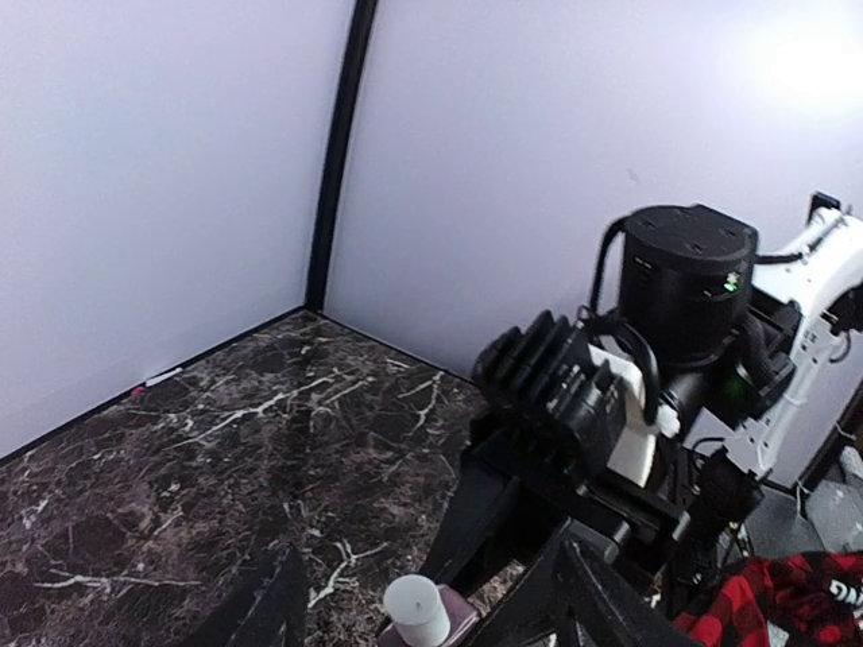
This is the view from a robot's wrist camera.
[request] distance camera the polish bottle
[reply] approximately 0.113 metres
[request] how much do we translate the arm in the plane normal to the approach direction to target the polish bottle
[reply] 0.000 metres left / 0.033 metres down
